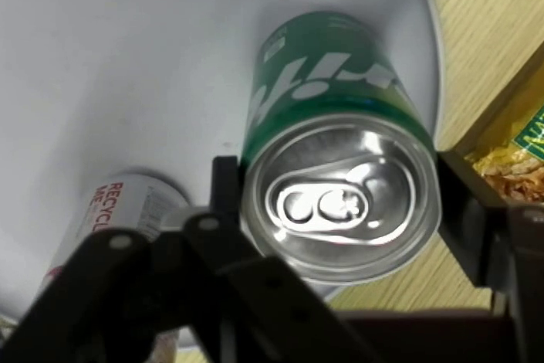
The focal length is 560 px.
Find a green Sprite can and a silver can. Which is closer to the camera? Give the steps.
Green Sprite can: at (339, 192), depth ≈ 14.9 cm
Silver can: at (130, 202), depth ≈ 24.0 cm
Compare the depths: 14.9 < 24.0
Answer: green Sprite can
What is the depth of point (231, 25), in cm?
24.0
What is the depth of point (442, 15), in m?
0.241
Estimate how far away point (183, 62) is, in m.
0.246
